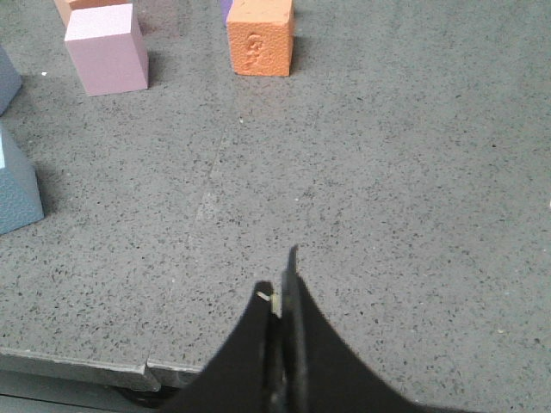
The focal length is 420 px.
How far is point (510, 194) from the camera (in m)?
0.331
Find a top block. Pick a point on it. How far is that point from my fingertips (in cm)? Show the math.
Where the fingertips would meet: pixel (283, 312), depth ≈ 11.7 cm
Top block: pixel (261, 26), depth ≈ 40.6 cm
Ahead = object depth - fingertip depth = 40.6 - 11.7 = 28.9 cm
Right of the fingertips ≈ -1.4 cm
Down from the fingertips ≈ -19.4 cm
Total distance = √(ahead² + right² + down²) = √(28.9² + (-1.4)² + (-19.4)²) = 34.8 cm
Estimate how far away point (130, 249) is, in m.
0.312
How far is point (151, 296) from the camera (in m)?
0.286
